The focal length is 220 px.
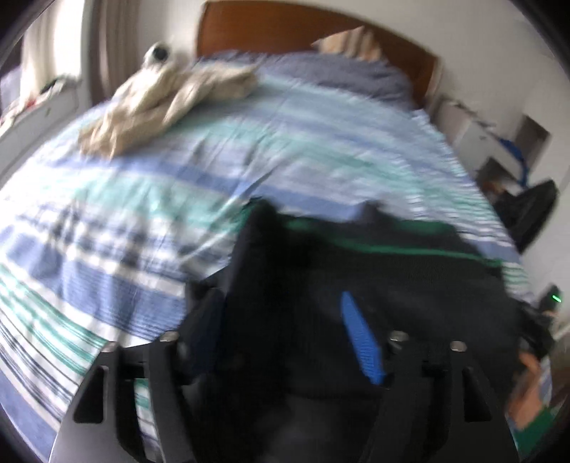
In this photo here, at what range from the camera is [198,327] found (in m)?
0.081

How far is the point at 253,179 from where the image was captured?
317mm

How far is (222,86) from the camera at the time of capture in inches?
21.12

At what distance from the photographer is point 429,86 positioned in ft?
3.529

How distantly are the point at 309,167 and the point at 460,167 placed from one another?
2.246ft

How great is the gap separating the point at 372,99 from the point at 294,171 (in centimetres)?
98.2

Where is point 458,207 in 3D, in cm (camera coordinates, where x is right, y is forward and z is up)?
(43.7, 42.6, 8.5)

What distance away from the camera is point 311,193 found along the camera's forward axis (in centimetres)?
32.9

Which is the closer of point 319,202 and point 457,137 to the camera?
point 319,202

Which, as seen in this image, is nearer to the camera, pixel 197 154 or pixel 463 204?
pixel 197 154

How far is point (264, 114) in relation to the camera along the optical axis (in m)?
0.514

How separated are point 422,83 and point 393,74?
36.5cm

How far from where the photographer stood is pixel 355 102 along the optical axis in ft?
2.718

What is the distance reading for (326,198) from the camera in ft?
1.083

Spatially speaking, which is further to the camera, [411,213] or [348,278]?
[411,213]

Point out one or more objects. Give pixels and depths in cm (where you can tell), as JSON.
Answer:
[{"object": "bedside cabinet", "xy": [492, 139]}, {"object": "wooden headboard", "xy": [303, 29]}, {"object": "beige blanket", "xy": [167, 103], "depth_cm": 42.4}]

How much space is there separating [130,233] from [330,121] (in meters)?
0.596

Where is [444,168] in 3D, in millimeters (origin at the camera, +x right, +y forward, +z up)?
(535, 571, 241)
